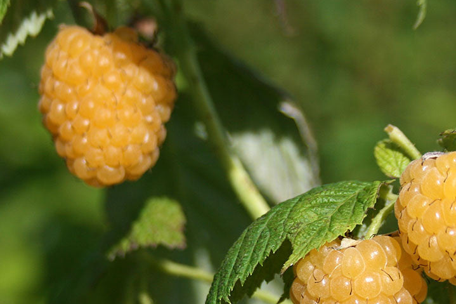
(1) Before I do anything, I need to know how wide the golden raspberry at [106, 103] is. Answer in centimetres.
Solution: 2.2 centimetres
